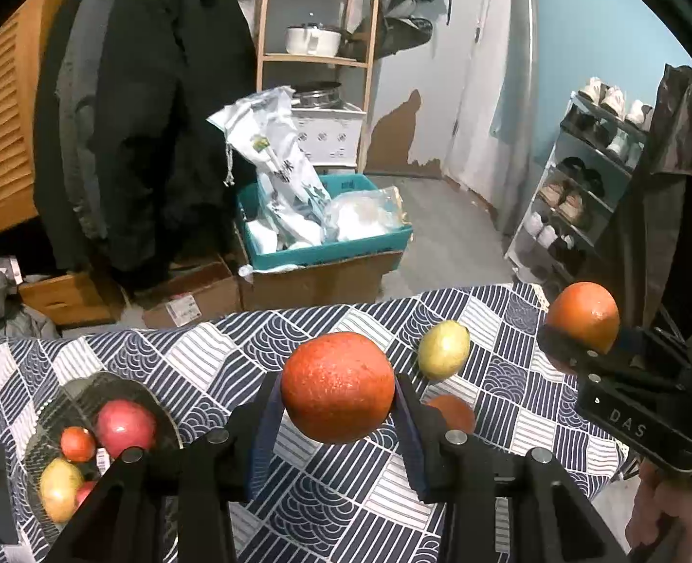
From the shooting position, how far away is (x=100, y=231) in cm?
44.9

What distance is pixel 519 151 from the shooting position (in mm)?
1258

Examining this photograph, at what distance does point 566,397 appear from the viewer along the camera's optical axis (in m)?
0.355

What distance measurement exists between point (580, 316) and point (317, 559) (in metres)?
0.288

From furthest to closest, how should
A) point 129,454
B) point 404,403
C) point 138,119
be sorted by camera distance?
point 138,119 > point 404,403 > point 129,454

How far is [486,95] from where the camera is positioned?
140.9 centimetres

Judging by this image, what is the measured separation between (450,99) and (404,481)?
6.358ft

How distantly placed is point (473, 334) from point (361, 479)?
0.920ft

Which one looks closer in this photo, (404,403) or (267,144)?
(404,403)

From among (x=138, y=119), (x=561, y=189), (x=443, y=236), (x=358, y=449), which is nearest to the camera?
(x=358, y=449)

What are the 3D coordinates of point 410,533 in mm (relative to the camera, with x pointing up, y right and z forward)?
(-253, 70, 217)

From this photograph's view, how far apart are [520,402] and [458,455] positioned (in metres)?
0.392

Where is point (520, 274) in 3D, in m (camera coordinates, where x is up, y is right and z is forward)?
(0.043, 0.785, 1.176)

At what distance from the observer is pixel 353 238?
0.616 meters

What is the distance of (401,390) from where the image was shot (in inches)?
3.88

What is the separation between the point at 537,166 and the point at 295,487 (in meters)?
1.626

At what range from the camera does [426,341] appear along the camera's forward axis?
0.360 m

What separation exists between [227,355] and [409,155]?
176.2 cm

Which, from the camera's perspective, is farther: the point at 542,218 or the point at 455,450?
the point at 542,218

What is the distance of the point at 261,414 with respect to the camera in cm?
8.0

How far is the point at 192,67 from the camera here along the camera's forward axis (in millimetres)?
397

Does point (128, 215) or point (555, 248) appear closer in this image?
point (128, 215)

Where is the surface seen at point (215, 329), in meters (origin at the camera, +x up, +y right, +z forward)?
(-0.059, -0.164, 0.347)
